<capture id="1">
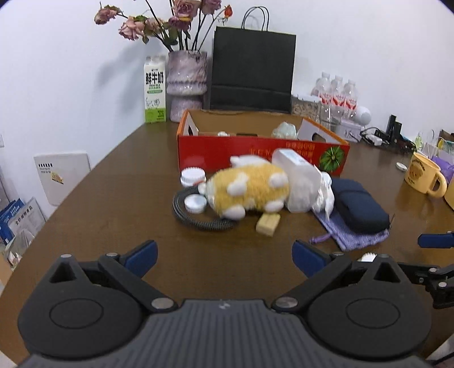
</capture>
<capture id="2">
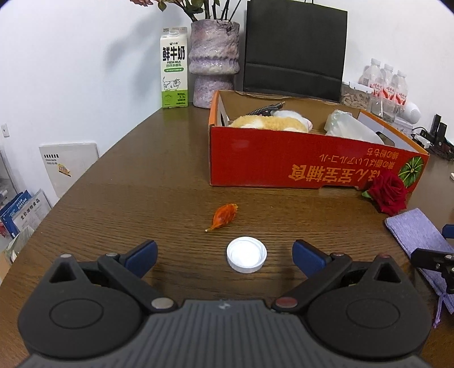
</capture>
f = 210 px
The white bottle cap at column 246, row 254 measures 31 mm across.
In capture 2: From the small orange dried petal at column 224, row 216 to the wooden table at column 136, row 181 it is 129 mm.
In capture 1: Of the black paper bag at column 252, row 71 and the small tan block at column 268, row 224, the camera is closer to the small tan block.
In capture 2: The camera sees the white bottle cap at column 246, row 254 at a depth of 152 mm.
